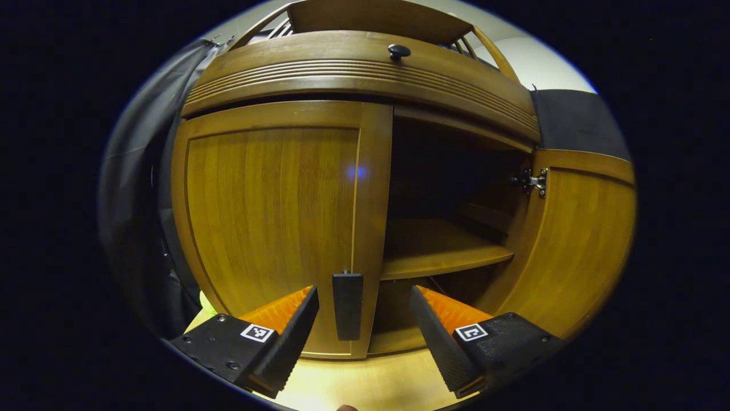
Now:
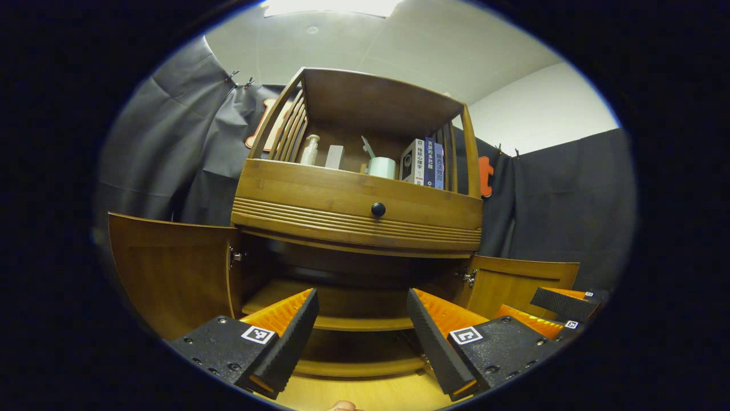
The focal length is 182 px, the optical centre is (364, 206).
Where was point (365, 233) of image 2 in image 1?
[382, 79]
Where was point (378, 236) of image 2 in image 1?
[404, 84]
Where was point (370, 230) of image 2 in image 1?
[391, 77]
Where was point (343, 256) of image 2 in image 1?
hidden
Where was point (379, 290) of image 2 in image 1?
[403, 220]
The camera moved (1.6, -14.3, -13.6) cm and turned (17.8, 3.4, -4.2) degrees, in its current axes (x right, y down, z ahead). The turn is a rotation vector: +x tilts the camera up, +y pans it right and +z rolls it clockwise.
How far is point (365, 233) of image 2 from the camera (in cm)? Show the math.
Match in image 1: (382, 79)
Lens distortion: too large to triangulate
Depth ≈ 31.2 cm
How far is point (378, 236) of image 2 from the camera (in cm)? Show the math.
Match in image 1: (404, 84)
Lens distortion: too large to triangulate
Depth ≈ 31.5 cm
